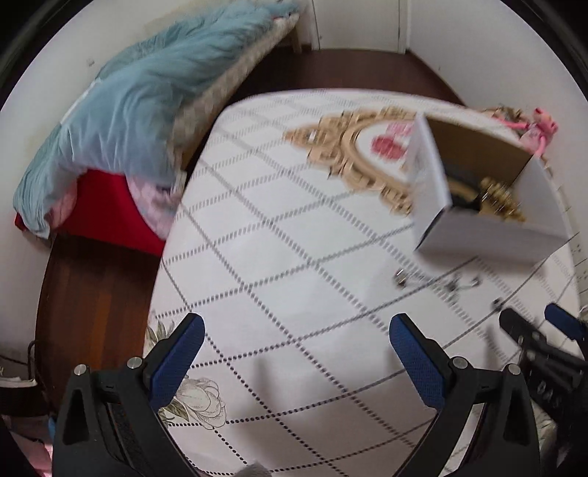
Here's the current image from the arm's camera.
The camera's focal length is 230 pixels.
### Is the spot at (105, 294) more distant from the camera than 130 cm? Format: JSON
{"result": false}

### What's the z-distance of the box at (489, 235) from the camera, in centimetres? Roughly is fine. Format: JSON
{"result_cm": 13}

### Can you tell me which is farther away, the spot at (176, 102) or the spot at (470, 353)? Format: JSON
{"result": "spot at (176, 102)"}

### How far away from the viewer does the spot at (232, 128) sit, in centimetres? Roughly is fine. Format: JSON
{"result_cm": 31}

### Depth reading at the spot at (184, 326), in centimetres? Roughly is fine. Format: JSON
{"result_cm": 9}

### Estimate how far from the lens the spot at (193, 387) is. In centimetres, please. Roughly is fine. Format: JSON
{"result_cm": 16}

### How far does the box at (489, 235) sit from the spot at (232, 128), in centimetres? Roughly is fine. Format: JSON
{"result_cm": 36}

